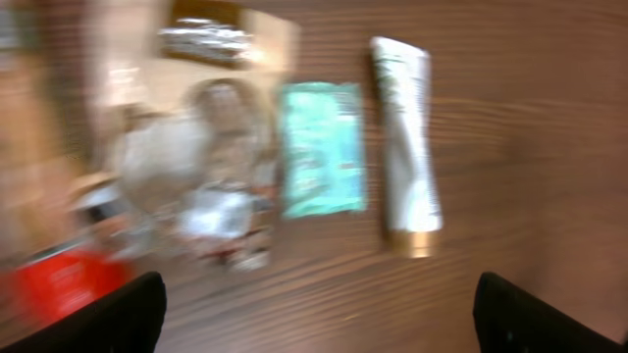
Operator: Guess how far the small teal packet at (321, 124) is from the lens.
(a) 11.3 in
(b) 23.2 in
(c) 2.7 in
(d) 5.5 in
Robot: a
